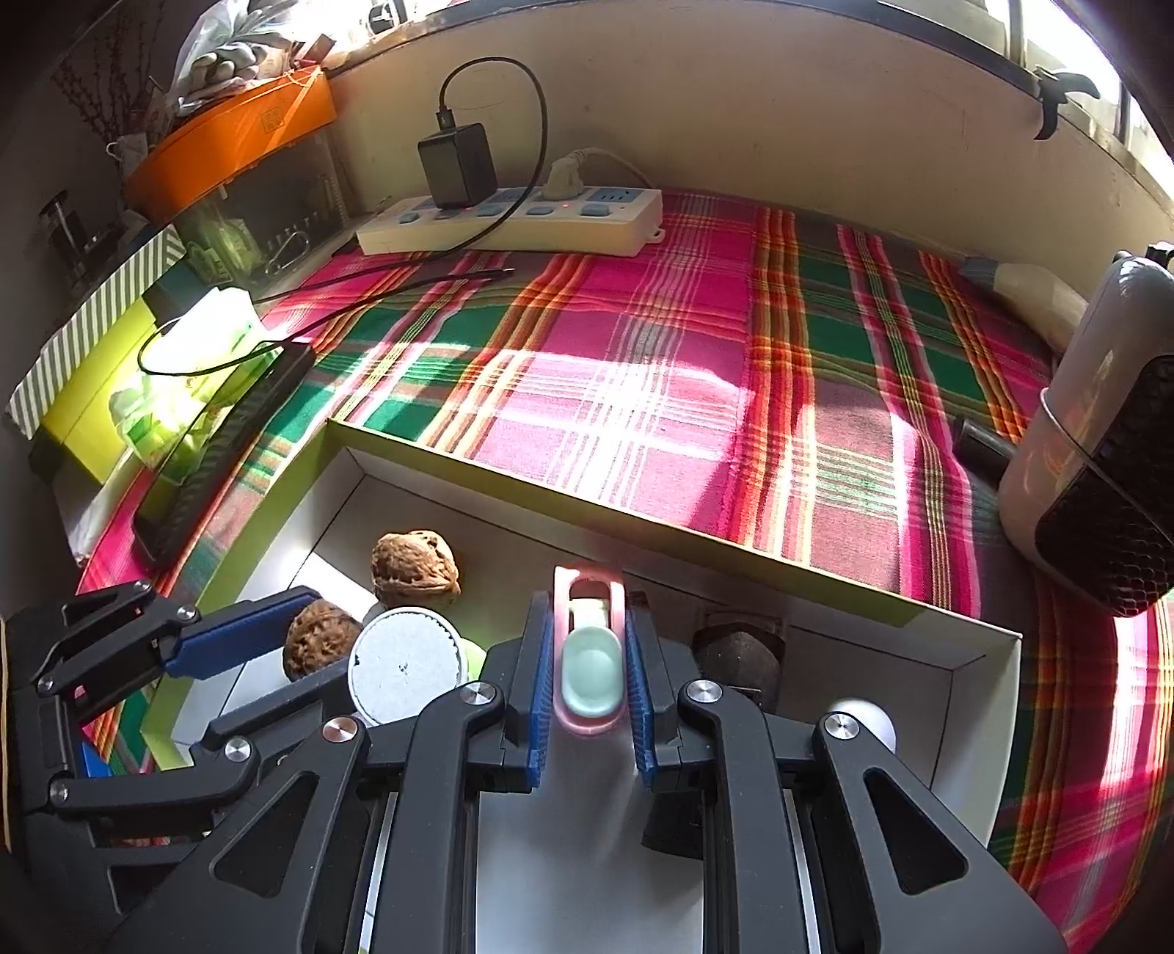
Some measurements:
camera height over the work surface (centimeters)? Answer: approx. 13 centimeters
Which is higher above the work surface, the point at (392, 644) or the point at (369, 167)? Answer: the point at (369, 167)
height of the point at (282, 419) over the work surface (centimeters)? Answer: approx. 0 centimeters
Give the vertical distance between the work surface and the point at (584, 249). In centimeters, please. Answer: approx. 0 centimeters
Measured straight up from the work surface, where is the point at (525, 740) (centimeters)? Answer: approx. 5 centimeters
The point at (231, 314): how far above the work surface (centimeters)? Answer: approx. 4 centimeters
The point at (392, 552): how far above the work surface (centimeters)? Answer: approx. 3 centimeters
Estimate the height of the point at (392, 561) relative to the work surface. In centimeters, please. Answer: approx. 3 centimeters
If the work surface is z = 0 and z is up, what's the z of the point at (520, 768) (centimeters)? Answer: approx. 5 centimeters
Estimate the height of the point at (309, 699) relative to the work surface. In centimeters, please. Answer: approx. 4 centimeters
